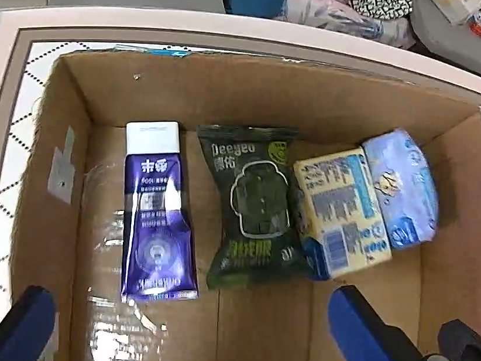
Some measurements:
Query: Turn the photo upside down with a half-turn. Is the purple pack at [156, 215] then to the left or right of the light blue pack at [404, 189]?
a) left b) right
Result: b
Query: Which direction, left or right as seen in the image, should the light blue pack at [404, 189] be nudged to get it farther from the purple pack at [156, 215]?
a) right b) left
Result: a
Query: Suppose the yellow pack at [342, 221] is rotated so it points at the dark green pack at [254, 207]. Does it then point right or left in the camera's view?
a) left b) right
Result: a
